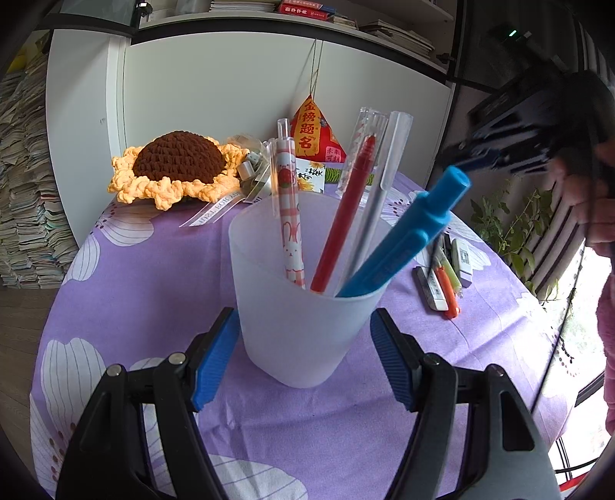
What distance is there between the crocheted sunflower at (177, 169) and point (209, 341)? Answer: 22 cm
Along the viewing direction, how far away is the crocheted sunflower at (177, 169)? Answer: 23 cm
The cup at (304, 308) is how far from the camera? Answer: 8 cm
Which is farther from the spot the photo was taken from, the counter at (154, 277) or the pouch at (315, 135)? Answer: The pouch
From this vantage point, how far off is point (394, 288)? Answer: 21 cm
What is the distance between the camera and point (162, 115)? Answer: 44 cm
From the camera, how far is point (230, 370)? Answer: 13 cm
